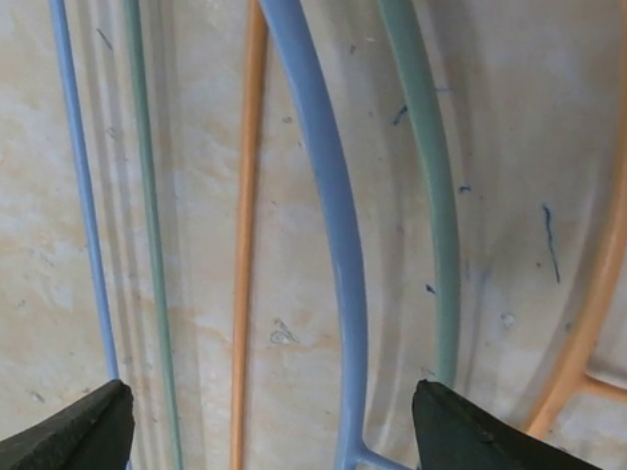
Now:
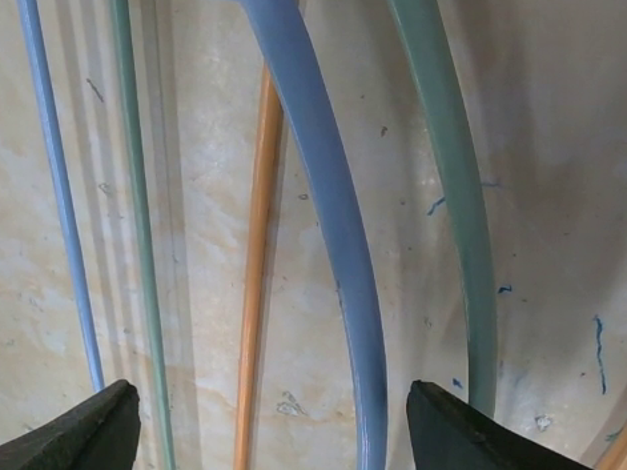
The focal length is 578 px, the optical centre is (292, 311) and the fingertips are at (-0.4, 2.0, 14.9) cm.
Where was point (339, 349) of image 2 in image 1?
[326, 277]
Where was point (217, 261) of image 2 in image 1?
[213, 192]
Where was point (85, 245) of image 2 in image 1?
[95, 191]
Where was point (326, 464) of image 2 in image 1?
[318, 393]
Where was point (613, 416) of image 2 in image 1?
[568, 304]
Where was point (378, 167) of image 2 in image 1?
[349, 83]
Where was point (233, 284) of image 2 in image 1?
[227, 213]
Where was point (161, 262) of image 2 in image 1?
[163, 200]
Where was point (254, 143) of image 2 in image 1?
[243, 72]
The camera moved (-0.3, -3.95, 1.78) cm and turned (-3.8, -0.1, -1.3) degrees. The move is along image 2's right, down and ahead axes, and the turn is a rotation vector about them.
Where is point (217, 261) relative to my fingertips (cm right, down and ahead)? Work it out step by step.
Same point in image 1: (213, 192)
Lens distortion: small
Without the rotation = (213, 192) rotated by (3.8, 0.1, 1.3) degrees = (216, 150)
Parallax in y = 150 - 261 = -111 px
Pixels from centre = 150 - 311 = -161 px
Depth = (focal length * move down - pixels from centre * move ahead) / parallax = (578 * (-3.95) - (-161) * 1.78) / (-111) = (-2283.1 - (-286.58)) / (-111) = -1996.52 / (-111) = 18.0 cm
Right of the camera = (x - centre x) * depth / focal length = (217 - 292) * 18.0 / 578 = -2.3 cm
Down from the camera = (y - centre y) * depth / focal length = (261 - 311) * 18.0 / 578 = -1.6 cm
Offset = (right, down, depth) - fingertips = (-2.3, -1.6, 18.0) - (-0.4, 2.0, 14.9) = (-1.9, -3.6, 3.1) cm
Would closing now pinch that exact spot? no
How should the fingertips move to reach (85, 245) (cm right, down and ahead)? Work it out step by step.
Same point in image 1: (95, 191)
Lens distortion: small
Without the rotation = (95, 191) rotated by (3.8, 0.1, 1.3) degrees = (96, 146)
Parallax in y = 146 - 245 = -99 px
Pixels from centre = 146 - 311 = -165 px
Depth = (focal length * move down - pixels from centre * move ahead) / parallax = (578 * (-3.95) - (-165) * 1.78) / (-99) = (-2283.1 - (-293.7)) / (-99) = -1989.4 / (-99) = 20.1 cm
Right of the camera = (x - centre x) * depth / focal length = (85 - 292) * 20.1 / 578 = -7.2 cm
Down from the camera = (y - centre y) * depth / focal length = (245 - 311) * 20.1 / 578 = -2.3 cm
Offset = (right, down, depth) - fingertips = (-7.2, -2.3, 20.1) - (-0.4, 2.0, 14.9) = (-6.8, -4.3, 5.2) cm
Would closing now pinch that exact spot? no
